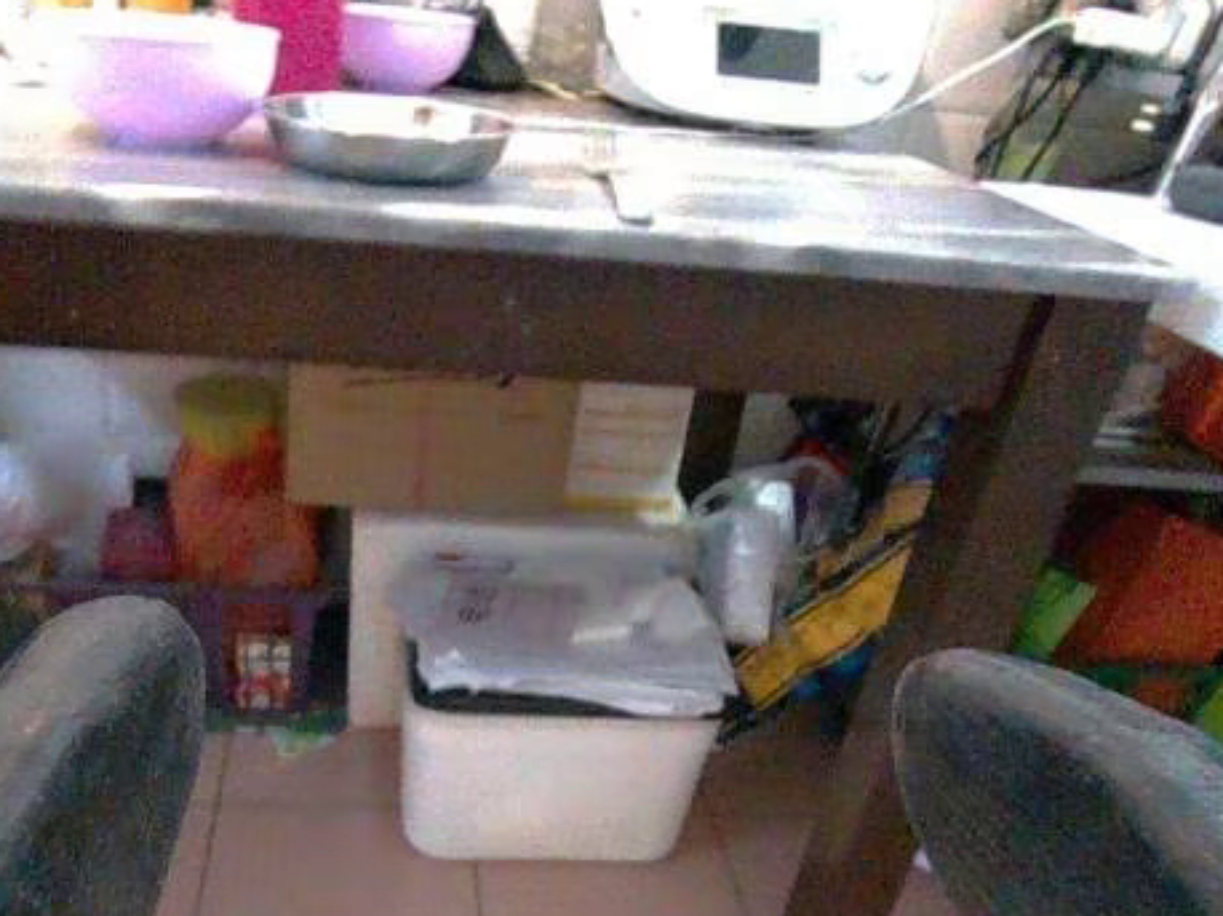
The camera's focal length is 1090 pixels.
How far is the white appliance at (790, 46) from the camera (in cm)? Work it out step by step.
True size ≈ 28.3 cm
Edges: (604, 46), (927, 46)
Size in pixels = 927 − 604 = 323 px
Distance = focal length × true size ÷ size in pixels = 1090 × 28.3 ÷ 323 = 95.5 cm
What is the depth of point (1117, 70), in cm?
99.4
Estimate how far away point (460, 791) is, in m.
1.126
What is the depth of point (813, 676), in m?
1.234
